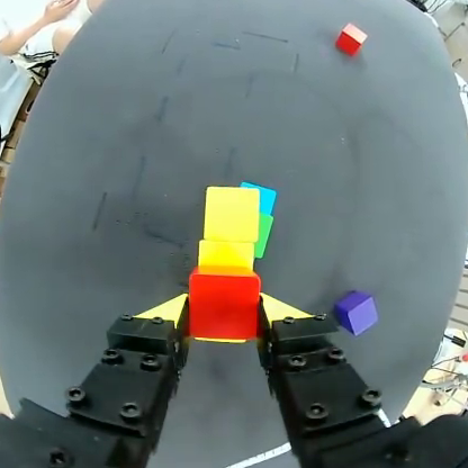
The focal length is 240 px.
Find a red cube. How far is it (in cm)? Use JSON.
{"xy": [223, 291], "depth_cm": 10.4}
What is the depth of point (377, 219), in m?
0.219
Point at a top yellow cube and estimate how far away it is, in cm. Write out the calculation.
Location: (232, 207)
Endpoints: (230, 241), (232, 187)
Span in the image = √((232 − 230)² + (241 − 187)²) = 54 px
Actual span ≈ 3.1 cm
Depth = focal length × actual span ÷ span in the image = 240 × 3.1 ÷ 54 = 13.8 cm
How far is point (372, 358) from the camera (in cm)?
20.2
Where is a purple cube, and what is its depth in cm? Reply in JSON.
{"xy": [354, 312], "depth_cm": 18.1}
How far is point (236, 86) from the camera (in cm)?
23.6
